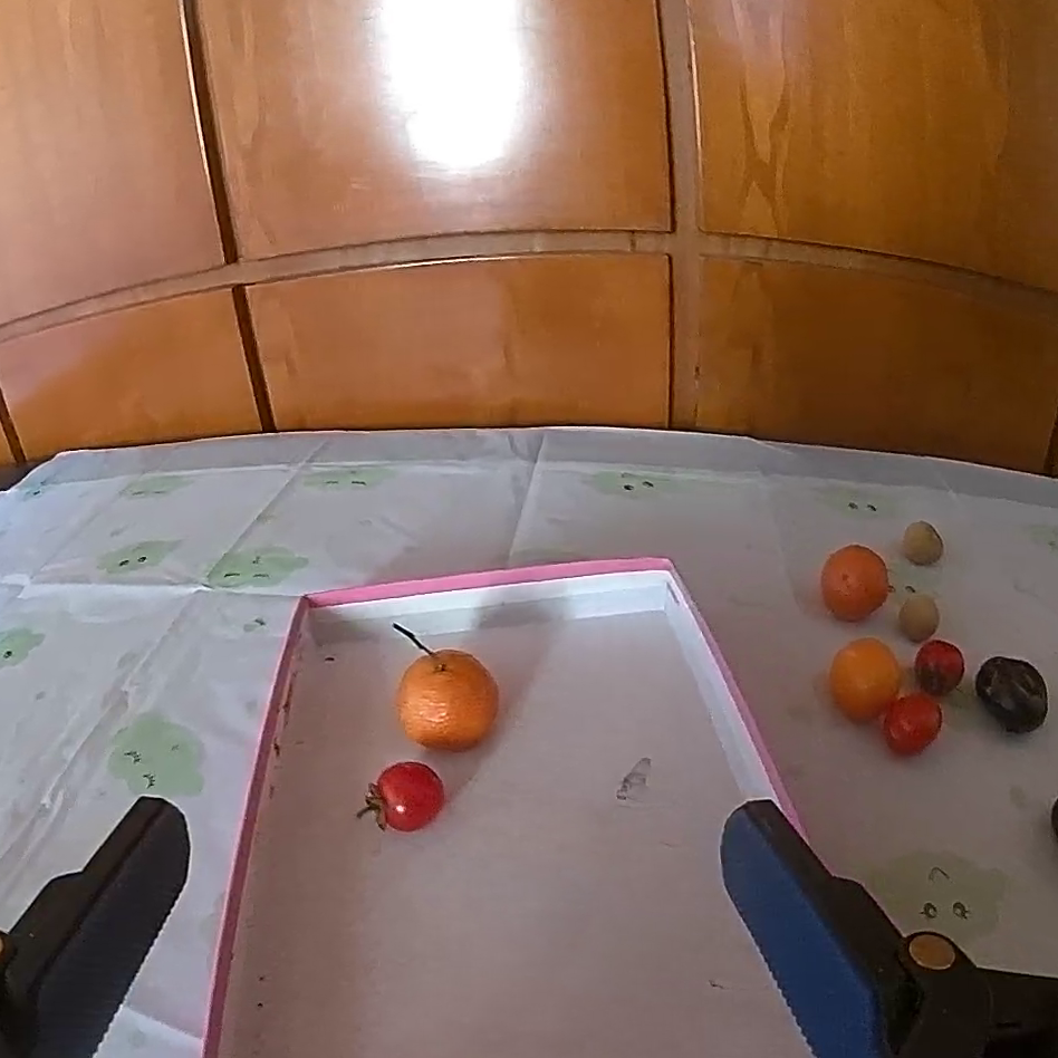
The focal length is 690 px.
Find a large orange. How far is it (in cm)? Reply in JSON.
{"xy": [443, 692], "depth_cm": 26.3}
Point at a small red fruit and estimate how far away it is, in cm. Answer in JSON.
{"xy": [405, 797], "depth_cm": 23.8}
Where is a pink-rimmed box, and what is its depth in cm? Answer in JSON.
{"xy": [505, 1039], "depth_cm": 17.9}
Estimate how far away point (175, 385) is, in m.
0.612
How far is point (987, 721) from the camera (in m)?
0.254
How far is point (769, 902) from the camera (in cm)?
8.7
